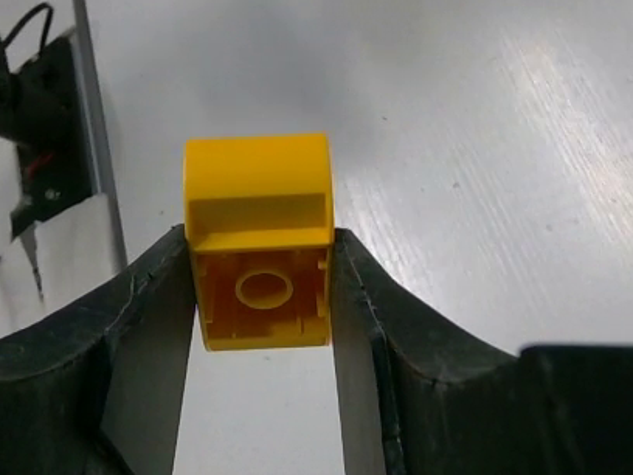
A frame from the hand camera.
A grasp on the yellow lego requires a jaw opening of about 3 centimeters.
The picture puts the yellow lego at a depth of 13 centimeters.
